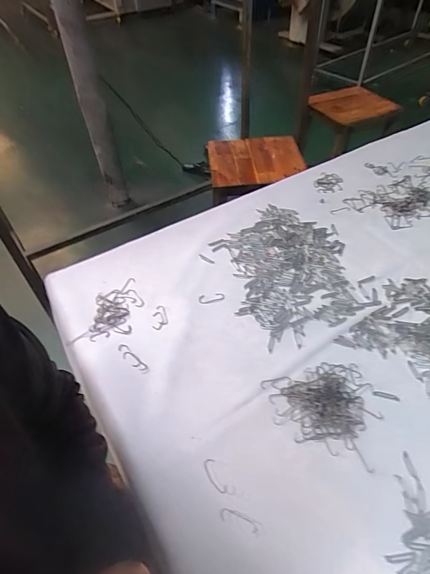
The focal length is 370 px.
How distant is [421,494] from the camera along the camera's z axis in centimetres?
40.3

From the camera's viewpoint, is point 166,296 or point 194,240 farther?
point 194,240

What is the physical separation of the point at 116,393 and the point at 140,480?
11.8cm

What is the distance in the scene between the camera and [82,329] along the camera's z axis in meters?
0.564

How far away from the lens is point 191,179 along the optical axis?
2.278m

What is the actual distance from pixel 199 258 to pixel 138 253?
4.55 inches

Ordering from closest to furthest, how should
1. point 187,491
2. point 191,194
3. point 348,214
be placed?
point 187,491 → point 348,214 → point 191,194

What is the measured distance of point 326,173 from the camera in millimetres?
833

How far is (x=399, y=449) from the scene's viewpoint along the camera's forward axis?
0.435 metres

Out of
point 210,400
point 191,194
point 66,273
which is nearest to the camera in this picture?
point 210,400

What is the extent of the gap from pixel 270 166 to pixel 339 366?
32.46 inches

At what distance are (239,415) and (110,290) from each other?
30.3cm

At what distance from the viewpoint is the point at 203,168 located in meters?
2.235

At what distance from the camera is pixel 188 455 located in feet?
1.430

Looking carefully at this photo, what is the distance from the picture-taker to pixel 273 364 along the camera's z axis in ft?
1.686

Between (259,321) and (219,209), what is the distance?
297mm

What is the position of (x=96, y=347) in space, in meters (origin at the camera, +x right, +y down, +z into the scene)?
(-0.177, 0.091, 0.541)

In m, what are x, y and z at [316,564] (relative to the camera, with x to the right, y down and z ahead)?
(0.102, 0.279, 0.360)

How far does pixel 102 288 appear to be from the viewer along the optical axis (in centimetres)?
62.3

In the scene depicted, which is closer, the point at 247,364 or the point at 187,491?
the point at 187,491

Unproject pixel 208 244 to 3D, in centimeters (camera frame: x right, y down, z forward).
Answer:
(-1.2, -8.0, 68.9)

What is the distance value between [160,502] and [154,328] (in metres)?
0.242

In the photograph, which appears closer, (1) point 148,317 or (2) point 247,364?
(2) point 247,364
